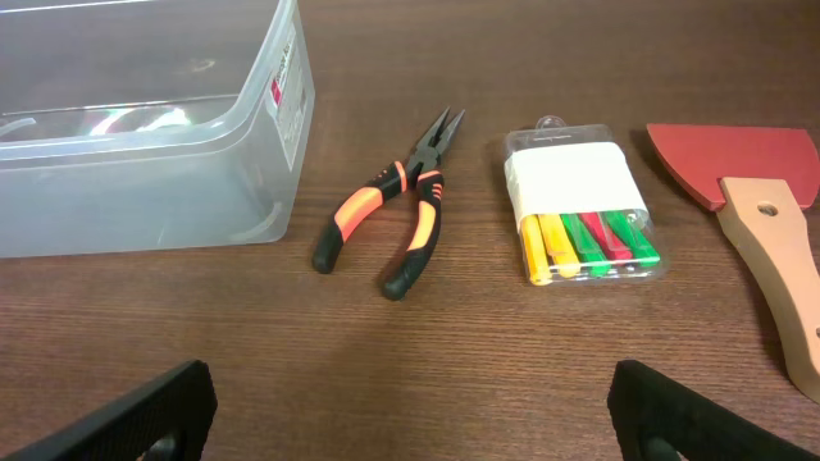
The scraper would fall on which page of a book spread, right or left, if the image is printed as-is? right
To help someone find the orange strip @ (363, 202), should I tell them to look right of the scraper in the image? no
